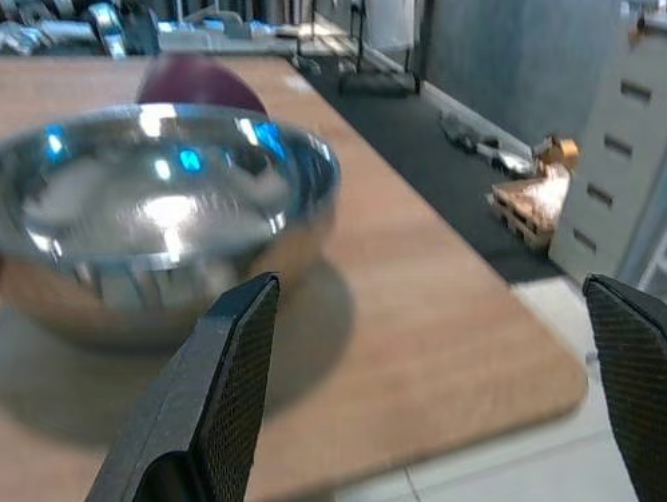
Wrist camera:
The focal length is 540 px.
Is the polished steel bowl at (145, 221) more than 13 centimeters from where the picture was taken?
yes
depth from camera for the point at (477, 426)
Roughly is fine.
The depth is 22 centimeters.
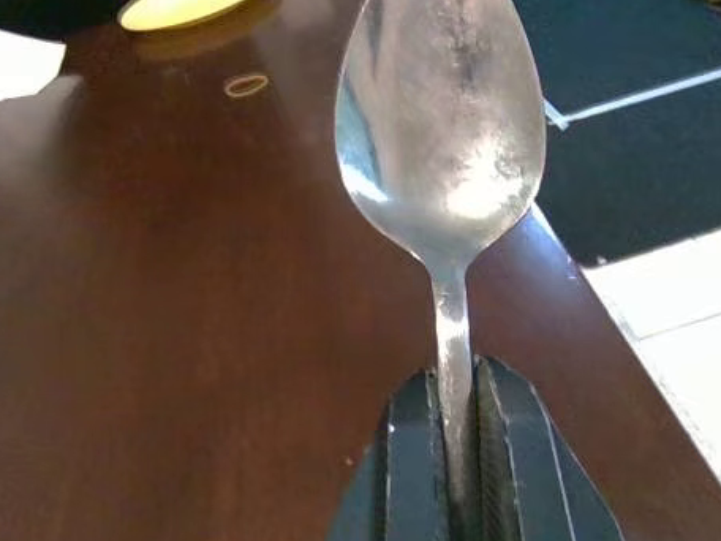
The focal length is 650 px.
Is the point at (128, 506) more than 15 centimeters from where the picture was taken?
yes
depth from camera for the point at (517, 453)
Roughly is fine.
The depth is 8 centimeters.
